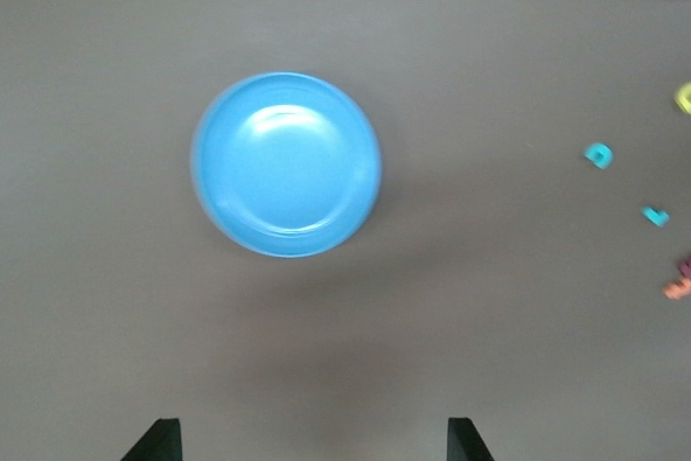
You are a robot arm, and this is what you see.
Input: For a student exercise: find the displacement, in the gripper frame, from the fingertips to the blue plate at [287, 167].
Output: left: 5.3 cm; up: 13.2 cm; forward: 35.2 cm
